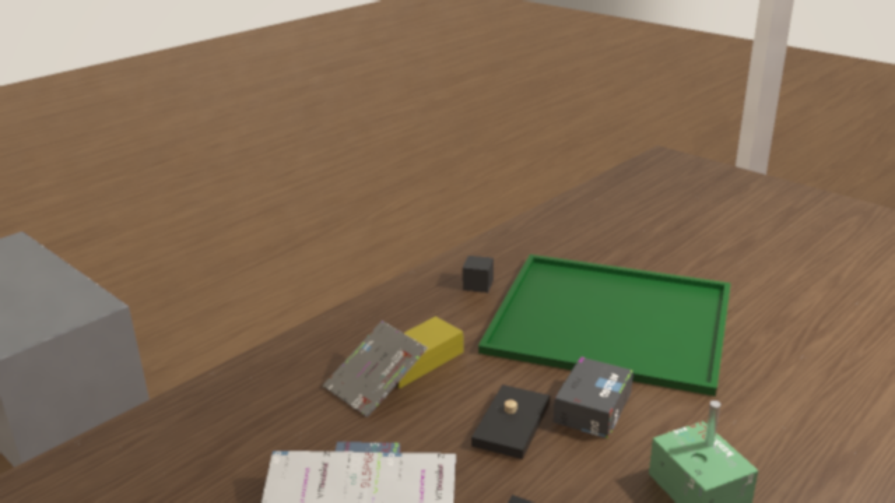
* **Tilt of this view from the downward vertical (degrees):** 62
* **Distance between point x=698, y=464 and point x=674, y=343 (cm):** 26.4
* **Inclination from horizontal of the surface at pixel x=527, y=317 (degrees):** 0
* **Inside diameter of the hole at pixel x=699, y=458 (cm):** 1.5
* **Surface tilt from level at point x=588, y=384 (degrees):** 0
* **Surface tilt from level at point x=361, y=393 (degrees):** 27
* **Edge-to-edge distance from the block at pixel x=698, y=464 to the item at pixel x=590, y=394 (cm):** 6.0
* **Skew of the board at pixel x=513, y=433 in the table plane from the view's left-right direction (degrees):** 68
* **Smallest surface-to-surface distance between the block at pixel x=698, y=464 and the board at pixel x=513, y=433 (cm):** 11.9
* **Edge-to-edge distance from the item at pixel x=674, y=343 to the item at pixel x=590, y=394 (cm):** 1.6
